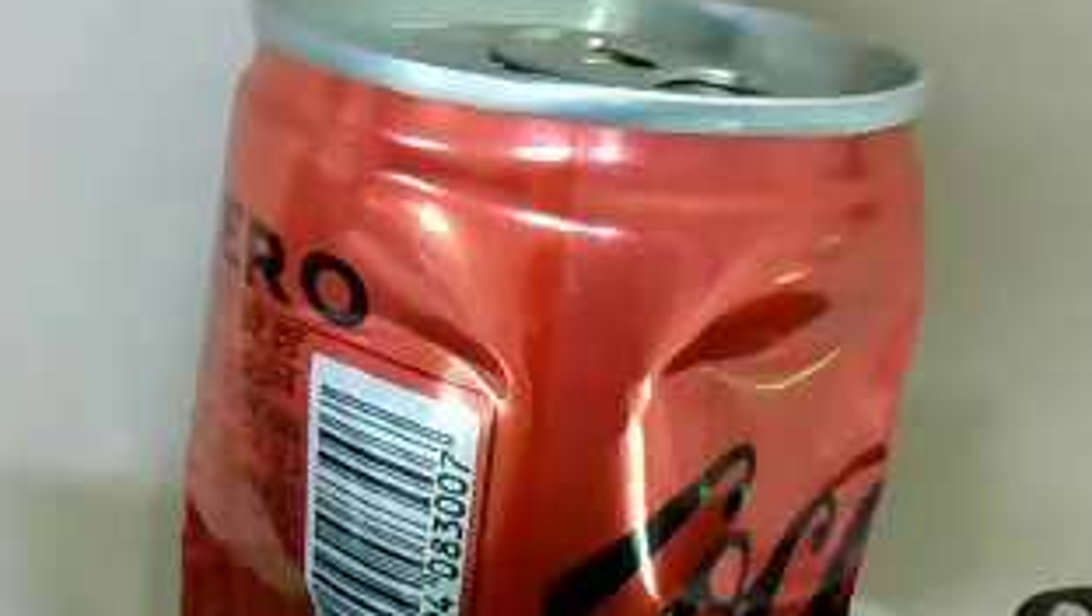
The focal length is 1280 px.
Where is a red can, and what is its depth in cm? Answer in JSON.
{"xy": [565, 271], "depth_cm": 8.2}
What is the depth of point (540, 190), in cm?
8.1
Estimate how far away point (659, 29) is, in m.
0.107
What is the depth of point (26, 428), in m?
0.149
